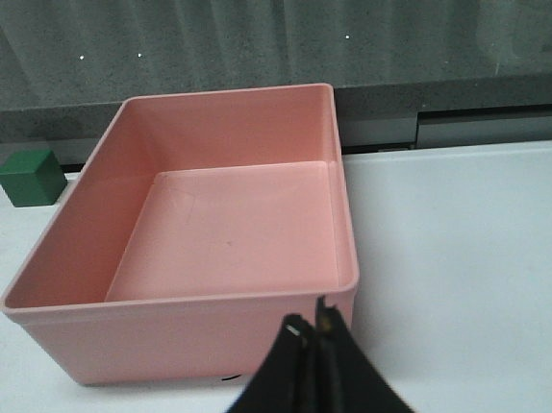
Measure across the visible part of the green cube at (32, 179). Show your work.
Real span ≈ 6.3 cm
Endpoints: (31, 151), (34, 205)
Span in the image = √((34 - 31)² + (205 - 151)²) = 54 px
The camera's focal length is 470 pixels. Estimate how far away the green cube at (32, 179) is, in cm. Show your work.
Distance = focal length · real span / span in the image = 470 · 6.3 / 54 = 54.8 cm
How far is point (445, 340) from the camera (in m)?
0.385
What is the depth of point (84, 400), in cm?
36.6
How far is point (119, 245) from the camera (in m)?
0.480
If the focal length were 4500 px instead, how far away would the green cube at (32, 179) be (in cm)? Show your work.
Distance = focal length · real span / span in the image = 4500 · 6.3 / 54 = 525.0 cm
